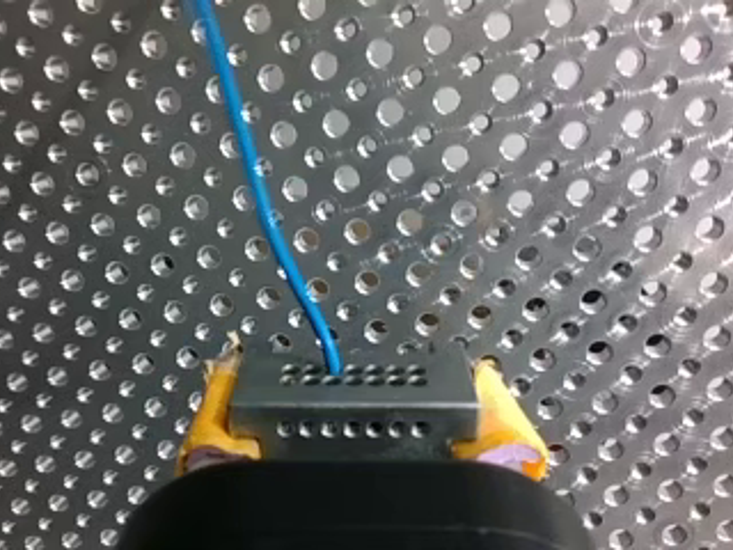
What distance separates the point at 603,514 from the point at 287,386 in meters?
0.208

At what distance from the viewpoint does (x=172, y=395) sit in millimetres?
287

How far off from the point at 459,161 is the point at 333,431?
157 mm

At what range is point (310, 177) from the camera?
0.838ft

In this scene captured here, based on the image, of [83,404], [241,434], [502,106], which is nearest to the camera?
[241,434]

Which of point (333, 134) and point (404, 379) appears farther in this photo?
point (333, 134)

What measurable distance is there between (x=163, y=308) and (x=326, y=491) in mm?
212

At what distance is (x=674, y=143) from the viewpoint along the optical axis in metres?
0.239

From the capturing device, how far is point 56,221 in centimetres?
27.3

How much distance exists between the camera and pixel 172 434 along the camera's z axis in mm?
291

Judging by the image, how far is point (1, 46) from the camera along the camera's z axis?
0.848 ft

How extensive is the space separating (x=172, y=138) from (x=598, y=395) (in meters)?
0.187

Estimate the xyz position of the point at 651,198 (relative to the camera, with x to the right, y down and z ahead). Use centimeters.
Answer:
(9.8, -2.6, 24.2)

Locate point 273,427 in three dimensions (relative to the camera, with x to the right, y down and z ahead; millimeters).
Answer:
(-15, 25, 111)

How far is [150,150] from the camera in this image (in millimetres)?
261

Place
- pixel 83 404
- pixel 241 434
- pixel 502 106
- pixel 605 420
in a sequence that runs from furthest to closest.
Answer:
pixel 83 404 > pixel 605 420 > pixel 502 106 > pixel 241 434

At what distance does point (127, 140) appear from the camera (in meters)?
0.261

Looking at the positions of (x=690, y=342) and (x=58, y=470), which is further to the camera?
(x=58, y=470)

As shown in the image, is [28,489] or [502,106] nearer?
[502,106]

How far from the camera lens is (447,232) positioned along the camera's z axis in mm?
254

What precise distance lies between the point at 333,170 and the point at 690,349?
14.5 centimetres

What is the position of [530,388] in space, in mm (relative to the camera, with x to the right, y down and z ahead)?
(63, 44, 266)

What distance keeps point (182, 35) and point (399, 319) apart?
131 millimetres
